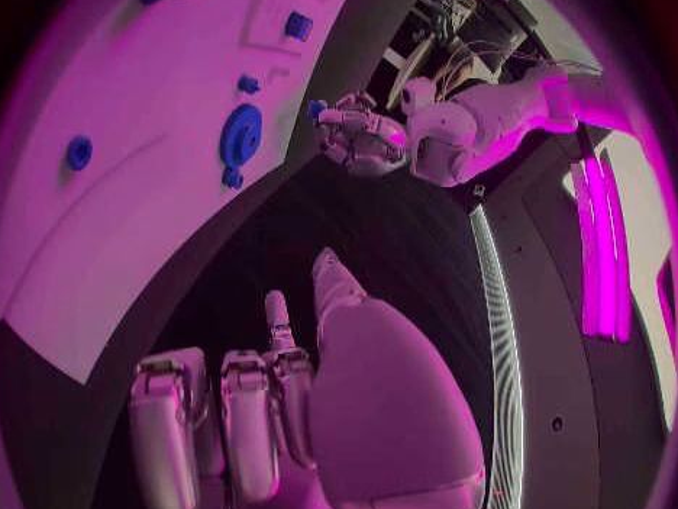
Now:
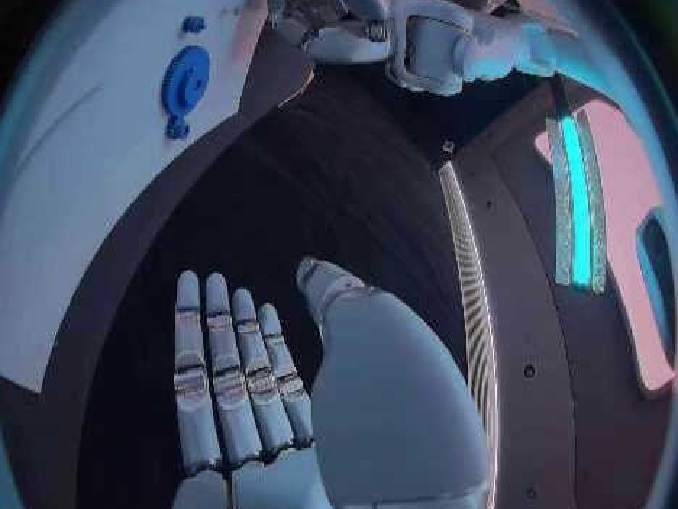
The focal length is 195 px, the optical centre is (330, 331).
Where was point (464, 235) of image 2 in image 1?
[494, 281]
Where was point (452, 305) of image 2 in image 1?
[481, 352]
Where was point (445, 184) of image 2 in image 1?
[476, 228]
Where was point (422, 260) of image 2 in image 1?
[452, 306]
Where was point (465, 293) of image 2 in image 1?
[495, 340]
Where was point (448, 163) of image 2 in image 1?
[479, 206]
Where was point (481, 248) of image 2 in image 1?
[511, 294]
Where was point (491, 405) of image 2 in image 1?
[516, 457]
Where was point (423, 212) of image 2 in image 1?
[454, 257]
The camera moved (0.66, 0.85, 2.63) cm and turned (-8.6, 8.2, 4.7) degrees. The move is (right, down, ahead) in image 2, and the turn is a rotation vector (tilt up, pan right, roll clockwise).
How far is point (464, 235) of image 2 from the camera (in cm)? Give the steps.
Match in image 1: (494, 281)
Lens distortion: too large to triangulate
Depth by eye: about 160.9 cm
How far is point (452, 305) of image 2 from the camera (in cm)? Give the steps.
Match in image 1: (481, 352)
Lens distortion: too large to triangulate
Depth by eye: about 133.6 cm
